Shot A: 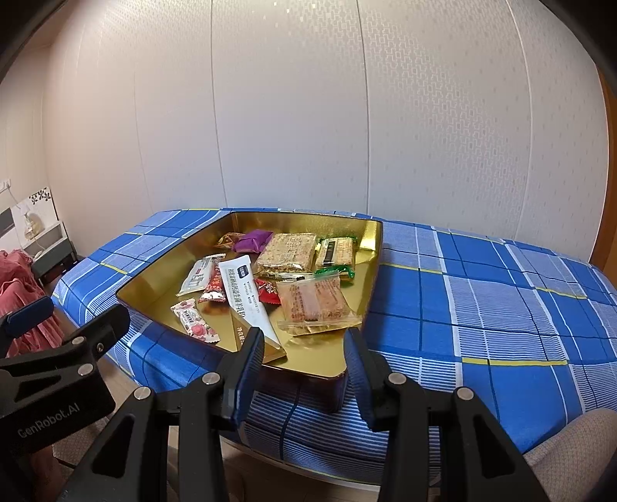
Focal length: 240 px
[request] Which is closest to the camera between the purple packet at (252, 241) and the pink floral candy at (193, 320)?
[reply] the pink floral candy
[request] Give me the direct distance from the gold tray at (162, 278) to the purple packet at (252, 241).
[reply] 150mm
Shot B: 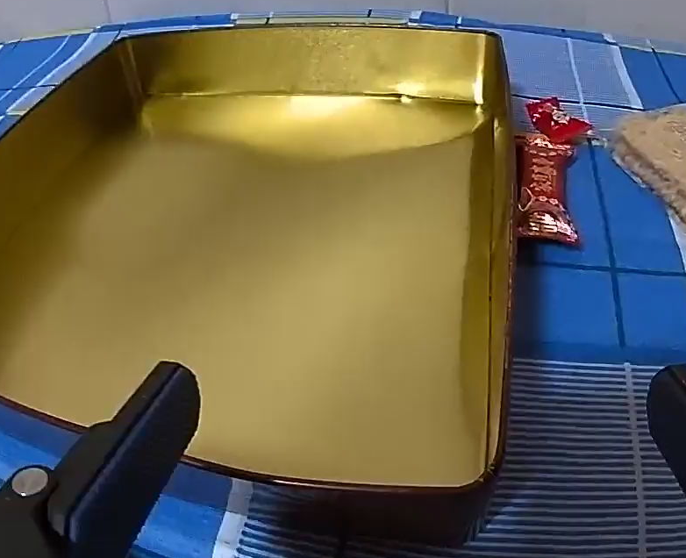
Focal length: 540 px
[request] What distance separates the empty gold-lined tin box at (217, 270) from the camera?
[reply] 255mm
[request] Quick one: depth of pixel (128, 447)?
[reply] 84mm
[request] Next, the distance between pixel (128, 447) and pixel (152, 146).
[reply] 290mm
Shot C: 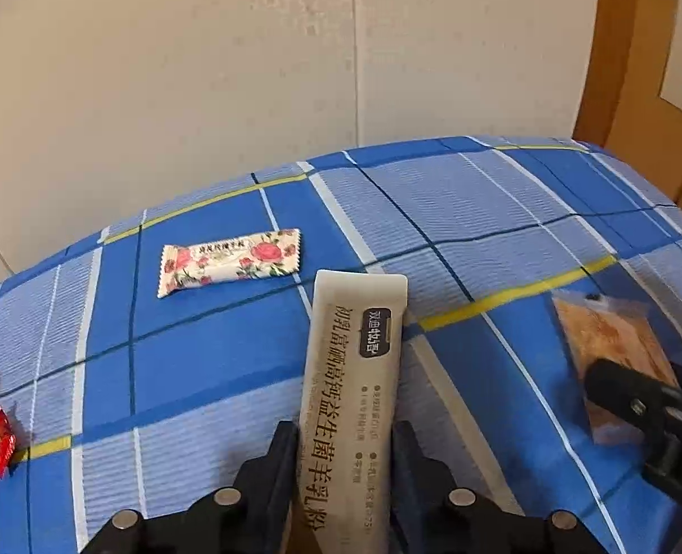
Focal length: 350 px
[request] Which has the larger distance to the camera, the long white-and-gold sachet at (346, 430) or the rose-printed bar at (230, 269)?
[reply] the rose-printed bar
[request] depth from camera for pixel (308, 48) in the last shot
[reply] 249mm
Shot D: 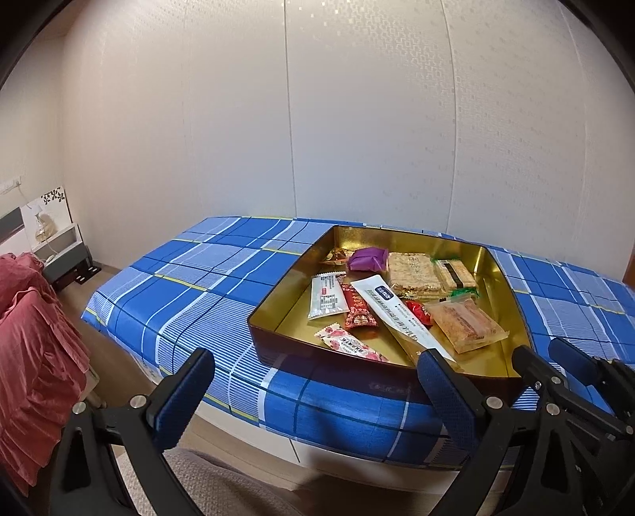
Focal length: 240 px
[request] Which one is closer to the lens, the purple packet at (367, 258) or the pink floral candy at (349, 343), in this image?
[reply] the pink floral candy
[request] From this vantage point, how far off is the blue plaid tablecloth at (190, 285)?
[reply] 372mm
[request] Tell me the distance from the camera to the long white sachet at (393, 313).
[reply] 261mm
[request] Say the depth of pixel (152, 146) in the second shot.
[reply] 335mm
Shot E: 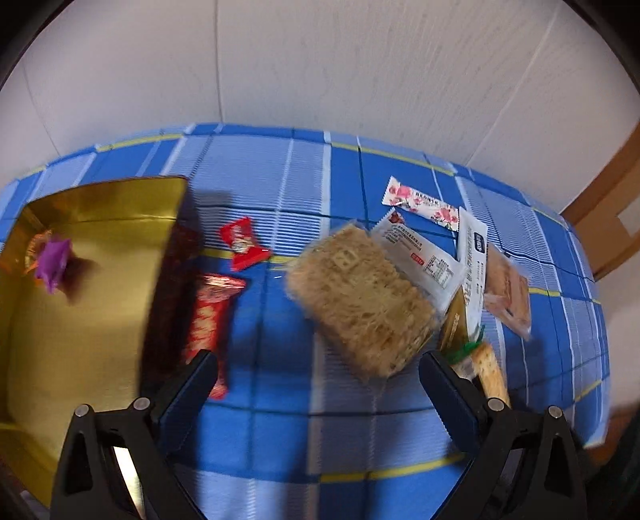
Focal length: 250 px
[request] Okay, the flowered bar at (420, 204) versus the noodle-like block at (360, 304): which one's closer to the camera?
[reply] the noodle-like block
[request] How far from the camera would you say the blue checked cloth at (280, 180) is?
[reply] 224mm
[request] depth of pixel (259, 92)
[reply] 243mm
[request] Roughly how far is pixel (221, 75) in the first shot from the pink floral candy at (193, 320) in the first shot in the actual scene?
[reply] 606mm
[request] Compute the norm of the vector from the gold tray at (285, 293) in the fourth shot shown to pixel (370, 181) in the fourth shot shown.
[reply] 380mm
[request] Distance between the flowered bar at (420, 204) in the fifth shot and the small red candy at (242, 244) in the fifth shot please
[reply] 171mm
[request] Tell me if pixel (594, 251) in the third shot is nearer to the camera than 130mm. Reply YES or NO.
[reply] NO
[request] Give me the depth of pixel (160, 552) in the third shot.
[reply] 52mm
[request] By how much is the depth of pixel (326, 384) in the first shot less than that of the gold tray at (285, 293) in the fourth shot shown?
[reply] 159mm
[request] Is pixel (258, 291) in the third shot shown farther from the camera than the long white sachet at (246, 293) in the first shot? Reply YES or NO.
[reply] NO
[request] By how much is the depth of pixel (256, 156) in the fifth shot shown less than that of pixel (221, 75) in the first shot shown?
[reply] 203mm
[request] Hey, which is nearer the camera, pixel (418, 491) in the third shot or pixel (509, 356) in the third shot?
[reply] pixel (418, 491) in the third shot
